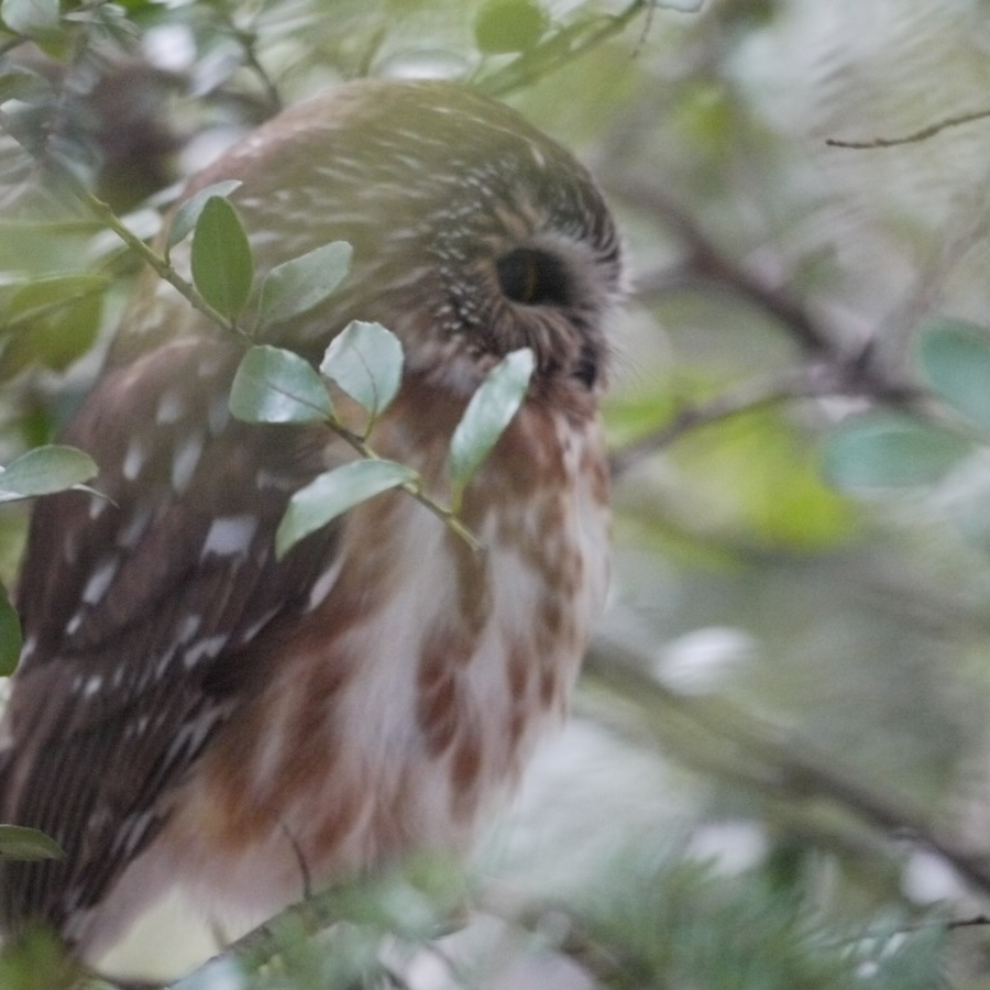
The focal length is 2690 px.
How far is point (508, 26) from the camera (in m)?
0.431
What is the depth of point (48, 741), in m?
0.521
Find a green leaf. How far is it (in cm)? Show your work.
Pixel: (488, 416)
Edges: (450, 490), (527, 348)
Size in the image = sqrt((527 - 450)**2 + (490 - 348)**2) = 162 px
Real size ~ 2.2 cm
Distance = focal length * real size / size in the image = 2690 * 2.2 / 162 = 36.5 cm
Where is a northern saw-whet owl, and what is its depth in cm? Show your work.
Pixel: (371, 602)
Edges: (87, 958), (523, 120)
Size in the image = sqrt((523 - 87)**2 + (958 - 120)**2) = 945 px
Real size ~ 18.0 cm
Distance = focal length * real size / size in the image = 2690 * 18.0 / 945 = 51.2 cm
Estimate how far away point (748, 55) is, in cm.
57.6
